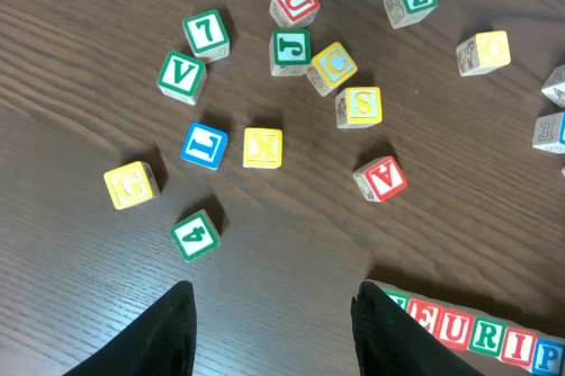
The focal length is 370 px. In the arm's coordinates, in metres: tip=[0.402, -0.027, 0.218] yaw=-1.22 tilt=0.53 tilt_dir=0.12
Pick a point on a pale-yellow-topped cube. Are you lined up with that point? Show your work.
Pale-yellow-topped cube: pixel (262, 139)
Spot straight below the gripper: (235, 227)
Gap right in the picture: about 0.020 m
Gap up in the picture: about 0.072 m
Picture right, in the arm's axes = (cos(yaw), sin(yaw)) = (cos(-1.22), sin(-1.22)) = (0.344, -0.939)
Picture up, in the arm's axes = (-sin(yaw), cos(yaw)) = (0.939, 0.344)
Move = gap right * picture right + gap up * picture up = 0.020 * (0.344, -0.939) + 0.072 * (0.939, 0.344) = (0.074, 0.006) m
Goal = tip + move = (0.402, -0.027) + (0.074, 0.006) = (0.476, -0.021) m
Distance to move = sqrt(0.074^2 + 0.006^2) = 0.074 m
Lined up (within 0.02 m)? 0.074 >= 0.02, so no
